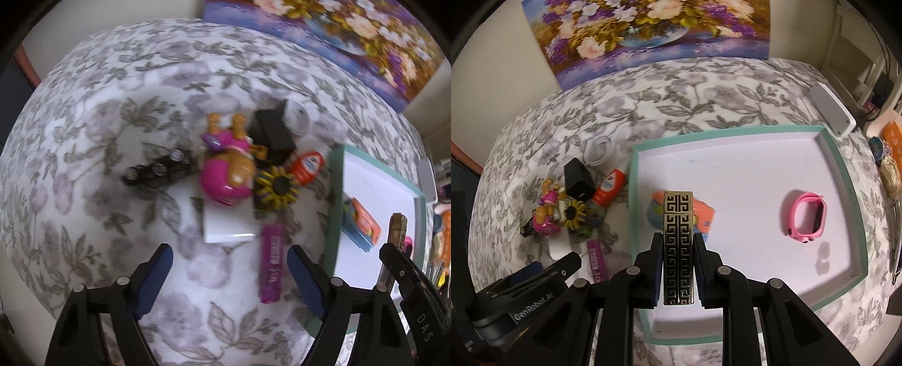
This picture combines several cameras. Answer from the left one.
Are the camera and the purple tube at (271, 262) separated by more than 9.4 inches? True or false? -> False.
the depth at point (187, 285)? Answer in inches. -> 5.9 inches.
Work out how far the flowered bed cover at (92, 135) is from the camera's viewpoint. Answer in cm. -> 16.8 centimetres.
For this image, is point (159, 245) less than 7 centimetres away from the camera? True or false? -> False.
